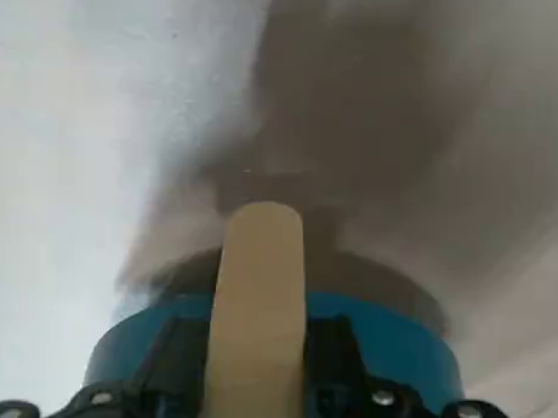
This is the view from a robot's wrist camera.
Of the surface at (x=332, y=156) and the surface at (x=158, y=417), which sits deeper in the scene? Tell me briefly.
The surface at (x=332, y=156), by depth.
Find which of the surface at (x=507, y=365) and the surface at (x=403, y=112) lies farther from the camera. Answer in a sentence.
My answer is the surface at (x=507, y=365).
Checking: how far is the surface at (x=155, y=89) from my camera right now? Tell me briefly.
Around 18.6 cm.
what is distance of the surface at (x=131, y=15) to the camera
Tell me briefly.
About 16.6 cm.
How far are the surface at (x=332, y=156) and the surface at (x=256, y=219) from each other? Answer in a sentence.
I get 6.3 cm.
